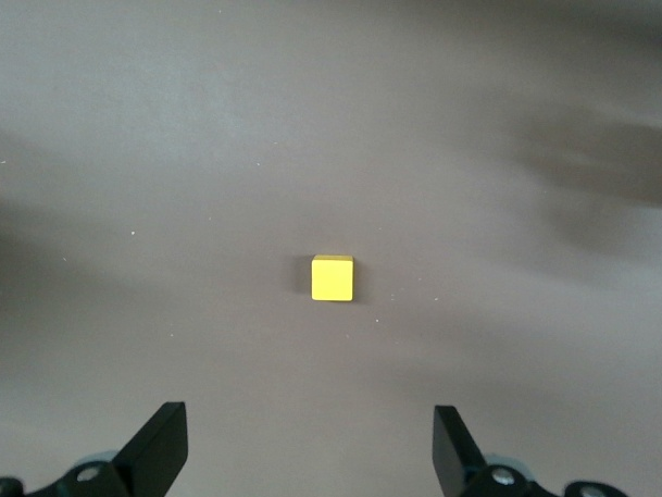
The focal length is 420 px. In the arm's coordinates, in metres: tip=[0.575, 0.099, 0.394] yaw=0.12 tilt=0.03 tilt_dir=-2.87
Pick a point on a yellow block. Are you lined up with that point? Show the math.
Yellow block: at (333, 271)
Going straight down, the gripper lands at: (338, 276)
Offset right in the image ~ -0.006 m
Offset up in the image ~ 0.006 m
Image right, in the arm's axes = (cos(yaw), sin(yaw)) = (cos(0.12), sin(0.12)) = (0.993, 0.120)
Image up, in the arm's axes = (-sin(yaw), cos(yaw)) = (-0.120, 0.993)
Move = offset right * image right + offset up * image up = -0.006 * (0.993, 0.120) + 0.006 * (-0.120, 0.993) = (-0.007, 0.005) m
Target = tip + move = (0.575, 0.099) + (-0.007, 0.005) = (0.568, 0.104) m
Length of the move = sqrt((-0.007)**2 + 0.005**2) = 0.009 m
Lined up (within 0.02 m)? 0.009 < 0.02, so yes
